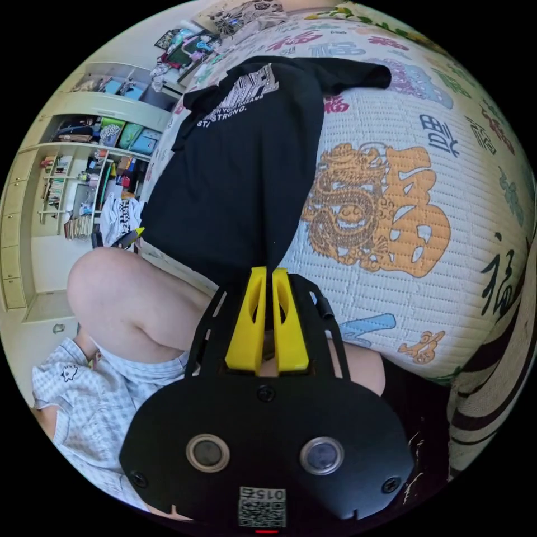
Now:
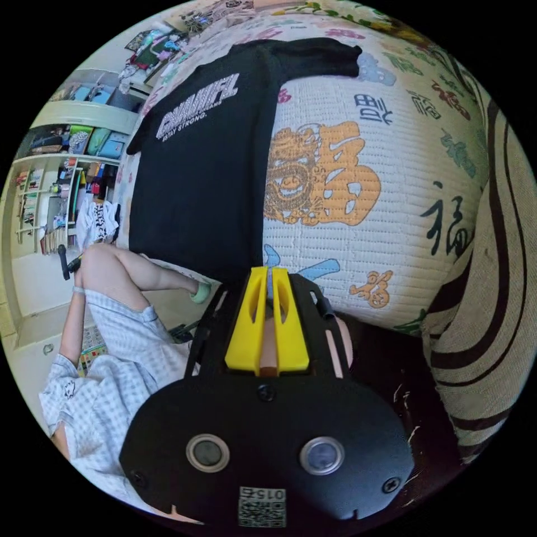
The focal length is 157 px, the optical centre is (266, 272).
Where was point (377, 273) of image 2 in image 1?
[431, 333]
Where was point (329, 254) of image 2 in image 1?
[387, 308]
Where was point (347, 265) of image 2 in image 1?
[403, 323]
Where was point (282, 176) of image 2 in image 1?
[340, 203]
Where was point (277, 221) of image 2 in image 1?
[330, 258]
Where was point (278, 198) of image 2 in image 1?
[334, 231]
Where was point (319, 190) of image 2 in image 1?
[384, 228]
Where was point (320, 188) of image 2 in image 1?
[386, 227]
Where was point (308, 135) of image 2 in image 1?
[373, 156]
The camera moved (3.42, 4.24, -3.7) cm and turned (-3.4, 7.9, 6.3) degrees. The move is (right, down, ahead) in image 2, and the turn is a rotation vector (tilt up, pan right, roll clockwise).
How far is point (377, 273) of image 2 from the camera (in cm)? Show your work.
Match in image 1: (431, 333)
Lens distortion: too large to triangulate
Estimated depth ≈ 18.3 cm
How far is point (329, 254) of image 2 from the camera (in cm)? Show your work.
Match in image 1: (387, 308)
Lens distortion: too large to triangulate
Estimated depth ≈ 20.5 cm
